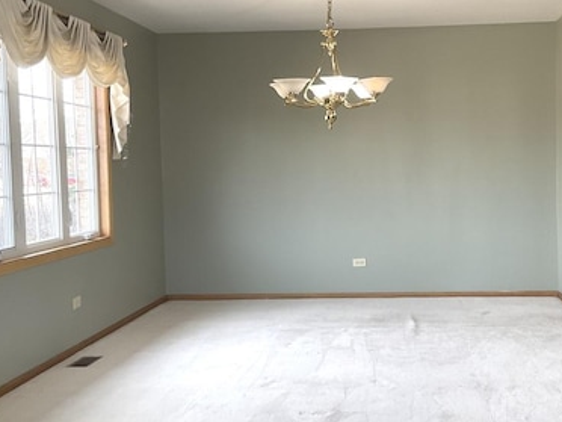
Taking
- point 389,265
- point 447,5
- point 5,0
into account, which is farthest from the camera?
point 389,265

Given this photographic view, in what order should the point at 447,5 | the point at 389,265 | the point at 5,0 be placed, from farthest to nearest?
the point at 389,265 > the point at 447,5 > the point at 5,0

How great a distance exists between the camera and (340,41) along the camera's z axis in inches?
253

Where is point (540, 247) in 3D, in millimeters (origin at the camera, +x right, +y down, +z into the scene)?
(2470, 347, 6210)

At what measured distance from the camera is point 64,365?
467cm

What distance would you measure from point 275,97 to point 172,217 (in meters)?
1.55

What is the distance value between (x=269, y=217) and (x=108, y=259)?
169cm

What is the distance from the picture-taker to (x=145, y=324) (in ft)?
19.1

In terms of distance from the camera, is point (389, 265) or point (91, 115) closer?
point (91, 115)

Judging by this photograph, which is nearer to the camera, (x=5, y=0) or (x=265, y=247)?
(x=5, y=0)

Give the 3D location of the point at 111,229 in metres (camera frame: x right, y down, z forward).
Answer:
(-1.36, 0.15, 5.61)

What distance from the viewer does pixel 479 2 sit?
5.28 meters

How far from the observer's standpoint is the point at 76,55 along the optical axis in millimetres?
4739

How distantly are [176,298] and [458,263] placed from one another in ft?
9.17

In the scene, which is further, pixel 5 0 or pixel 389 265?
pixel 389 265

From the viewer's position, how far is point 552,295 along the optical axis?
20.3 ft

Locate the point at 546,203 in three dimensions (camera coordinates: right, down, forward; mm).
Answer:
(2520, -71, 6181)

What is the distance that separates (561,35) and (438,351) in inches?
128

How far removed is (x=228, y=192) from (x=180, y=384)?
2.83 meters

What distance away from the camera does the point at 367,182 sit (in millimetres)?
6464

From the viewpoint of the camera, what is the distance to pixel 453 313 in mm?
5669

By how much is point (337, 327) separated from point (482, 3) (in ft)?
9.43

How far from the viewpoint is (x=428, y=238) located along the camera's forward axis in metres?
6.41
